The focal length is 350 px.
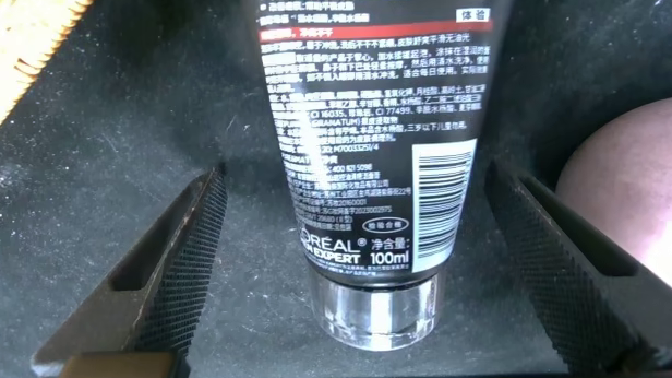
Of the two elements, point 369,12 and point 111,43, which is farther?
point 111,43

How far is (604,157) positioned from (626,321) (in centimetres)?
6.3

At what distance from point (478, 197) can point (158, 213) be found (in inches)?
5.03

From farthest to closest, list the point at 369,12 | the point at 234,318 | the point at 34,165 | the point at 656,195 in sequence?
the point at 234,318
the point at 34,165
the point at 656,195
the point at 369,12

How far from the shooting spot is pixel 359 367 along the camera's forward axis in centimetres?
21.1

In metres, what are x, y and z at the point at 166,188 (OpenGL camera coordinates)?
(-0.065, 0.000, -0.133)

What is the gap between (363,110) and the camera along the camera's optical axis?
0.273 feet

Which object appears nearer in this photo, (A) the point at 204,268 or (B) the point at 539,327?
(A) the point at 204,268

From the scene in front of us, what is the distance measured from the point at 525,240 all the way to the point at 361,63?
6.7cm

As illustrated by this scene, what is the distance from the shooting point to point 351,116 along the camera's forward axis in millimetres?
84

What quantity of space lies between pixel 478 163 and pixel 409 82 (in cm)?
6.4

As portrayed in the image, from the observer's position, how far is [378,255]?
0.324ft

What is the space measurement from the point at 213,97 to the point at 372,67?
0.190 ft

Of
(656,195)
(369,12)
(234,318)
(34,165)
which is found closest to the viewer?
(369,12)

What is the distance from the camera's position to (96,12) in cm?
9.6

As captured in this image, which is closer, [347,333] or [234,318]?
[347,333]

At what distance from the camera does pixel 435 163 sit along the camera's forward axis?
0.09 metres

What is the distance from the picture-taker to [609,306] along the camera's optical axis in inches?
2.71

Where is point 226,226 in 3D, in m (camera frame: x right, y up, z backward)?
(-0.045, -0.016, -0.145)

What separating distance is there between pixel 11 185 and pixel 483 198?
0.600ft

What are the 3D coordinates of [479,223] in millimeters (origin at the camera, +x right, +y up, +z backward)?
(59, -14, -147)

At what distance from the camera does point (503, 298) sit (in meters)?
0.17

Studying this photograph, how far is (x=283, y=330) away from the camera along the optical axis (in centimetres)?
18.7
